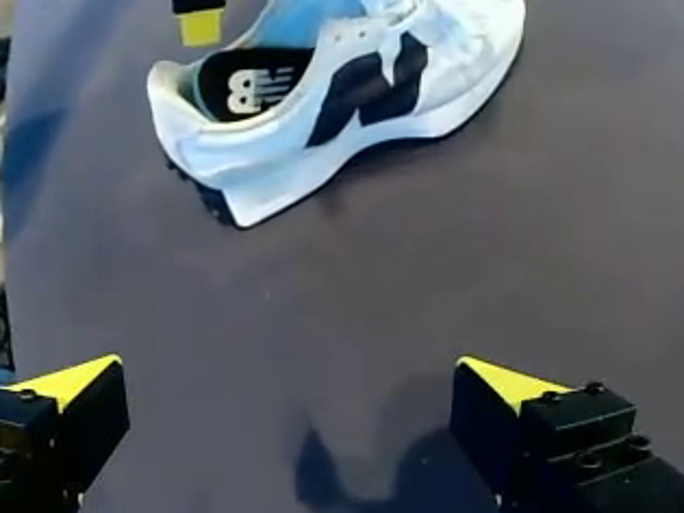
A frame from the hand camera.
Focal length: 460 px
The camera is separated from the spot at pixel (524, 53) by 33 centimeters.
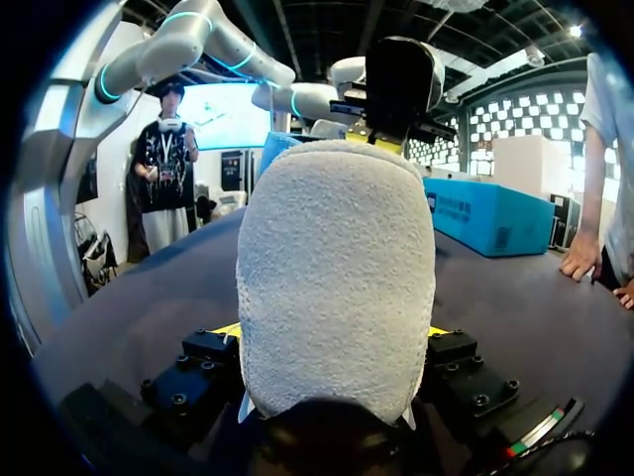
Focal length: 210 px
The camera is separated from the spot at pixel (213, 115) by 137 centimeters.
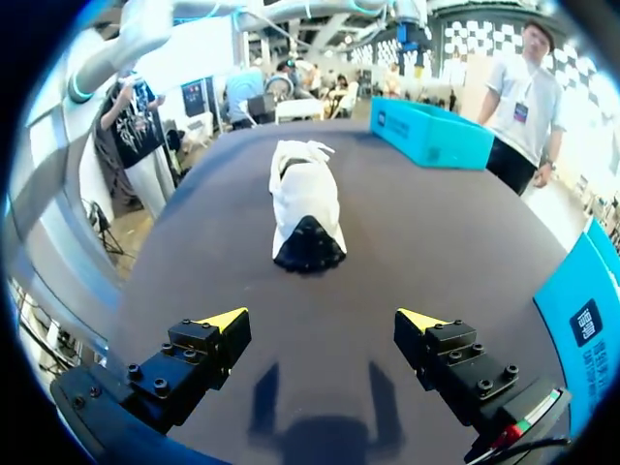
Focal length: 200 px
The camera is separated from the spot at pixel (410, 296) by 21 centimeters.
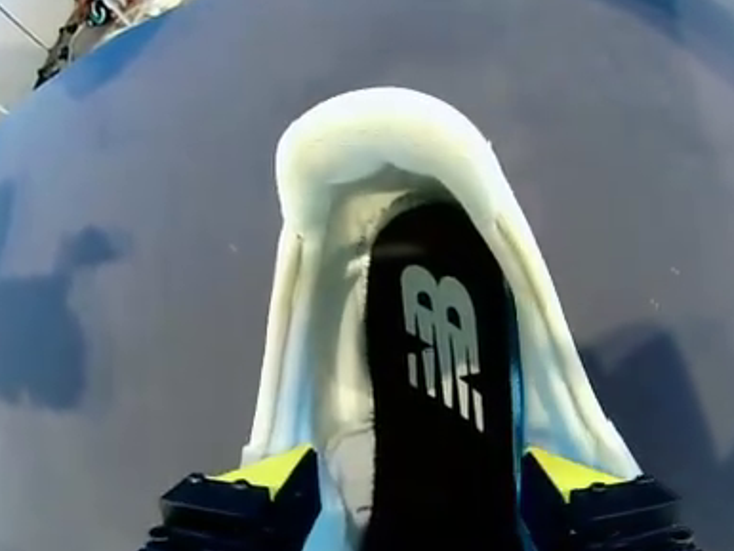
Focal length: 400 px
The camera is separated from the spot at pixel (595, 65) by 19 centimeters.
